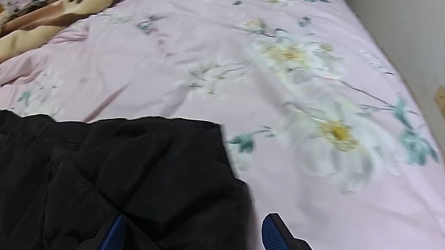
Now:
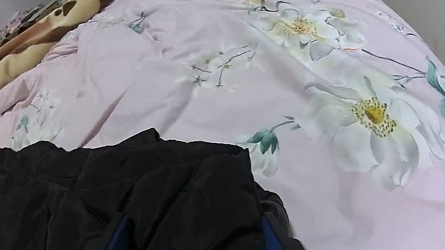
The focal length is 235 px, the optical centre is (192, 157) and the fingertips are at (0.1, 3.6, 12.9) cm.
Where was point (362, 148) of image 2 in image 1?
[323, 158]
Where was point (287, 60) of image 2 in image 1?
[273, 80]
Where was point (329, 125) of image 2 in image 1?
[298, 137]
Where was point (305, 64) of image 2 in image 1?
[288, 85]
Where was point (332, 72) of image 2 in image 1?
[309, 95]
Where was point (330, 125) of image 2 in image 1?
[299, 137]
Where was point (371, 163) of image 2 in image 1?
[329, 171]
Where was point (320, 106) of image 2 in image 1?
[293, 121]
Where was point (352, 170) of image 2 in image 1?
[312, 174]
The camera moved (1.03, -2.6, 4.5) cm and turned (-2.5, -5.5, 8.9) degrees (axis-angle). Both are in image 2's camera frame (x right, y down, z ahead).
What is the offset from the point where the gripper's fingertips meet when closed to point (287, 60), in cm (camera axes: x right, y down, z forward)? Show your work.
Same point in image 1: (273, 80)
Lens distortion: too large to triangulate
Depth ≈ 27.8 cm
Right of the camera ≈ 12.8 cm
Down from the camera ≈ -13.2 cm
From the fingertips = (right, down, depth) − fingertips = (12.8, -13.2, 27.8) − (0.1, 3.6, 12.9) = (12.7, -16.8, 14.9) cm
Would closing now pinch that exact spot? no
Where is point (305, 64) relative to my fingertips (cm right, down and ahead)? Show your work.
Same point in image 1: (288, 85)
Lens distortion: too large to triangulate
Depth ≈ 26.1 cm
Right of the camera ≈ 14.6 cm
Down from the camera ≈ -12.2 cm
From the fingertips = (right, down, depth) − fingertips = (14.6, -12.2, 26.1) − (0.1, 3.6, 12.9) = (14.5, -15.8, 13.2) cm
Would closing now pinch that exact spot? no
